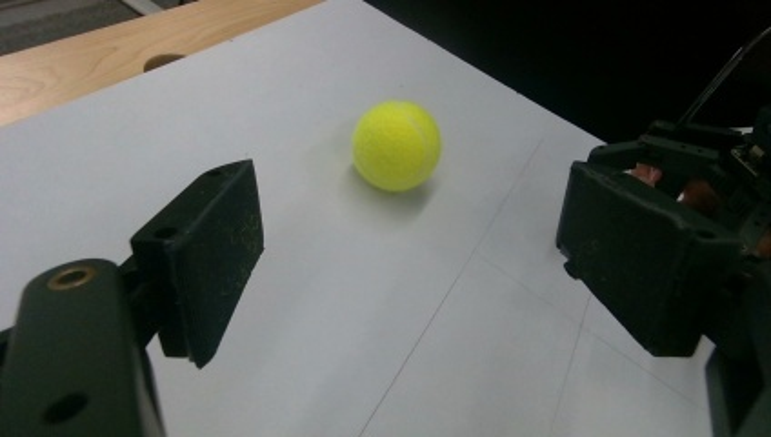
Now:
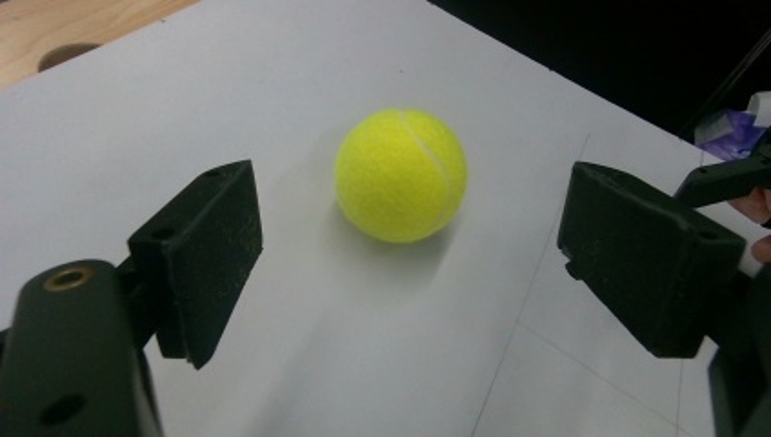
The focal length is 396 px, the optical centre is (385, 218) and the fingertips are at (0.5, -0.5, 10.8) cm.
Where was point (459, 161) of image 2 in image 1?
[435, 134]
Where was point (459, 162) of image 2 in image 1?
[434, 134]
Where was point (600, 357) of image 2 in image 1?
[535, 279]
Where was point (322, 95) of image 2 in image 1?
[342, 98]
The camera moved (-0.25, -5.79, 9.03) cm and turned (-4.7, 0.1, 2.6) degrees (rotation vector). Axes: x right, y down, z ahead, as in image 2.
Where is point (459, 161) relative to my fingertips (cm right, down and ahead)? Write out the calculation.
Same point in image 1: (435, 134)
Lens distortion: small
Without the rotation = (435, 134) rotated by (4.7, -0.1, -2.6) degrees = (431, 97)
Parallax in y = 97 - 161 = -64 px
Pixels from centre = 97 - 218 = -121 px
Depth = (focal length * move down - pixels from centre * move ahead) / parallax = (396 * (-5.79) - (-121) * 9.03) / (-64) = (-2292.84 - (-1092.63)) / (-64) = -1200.21 / (-64) = 18.8 cm
Right of the camera = (x - centre x) * depth / focal length = (459 - 385) * 18.8 / 396 = 3.5 cm
Down from the camera = (y - centre y) * depth / focal length = (161 - 218) * 18.8 / 396 = -2.7 cm
From the fingertips = (right, down, depth) - fingertips = (3.5, -2.7, 18.8) - (0.5, -0.5, 10.8) = (3.0, -2.2, 8.0) cm
Would the fingertips close on that exact spot? no
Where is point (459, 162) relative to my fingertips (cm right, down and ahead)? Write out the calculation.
Same point in image 1: (434, 134)
Lens distortion: small
Without the rotation = (434, 134) rotated by (4.7, -0.1, -2.6) degrees = (430, 97)
Parallax in y = 97 - 162 = -65 px
Pixels from centre = 97 - 218 = -121 px
Depth = (focal length * move down - pixels from centre * move ahead) / parallax = (396 * (-5.79) - (-121) * 9.03) / (-65) = (-2292.84 - (-1092.63)) / (-65) = -1200.21 / (-65) = 18.5 cm
Right of the camera = (x - centre x) * depth / focal length = (459 - 385) * 18.5 / 396 = 3.5 cm
Down from the camera = (y - centre y) * depth / focal length = (162 - 218) * 18.5 / 396 = -2.6 cm
From the fingertips = (right, down, depth) - fingertips = (3.5, -2.6, 18.5) - (0.5, -0.5, 10.8) = (3.0, -2.1, 7.7) cm
Would the fingertips close on that exact spot? no
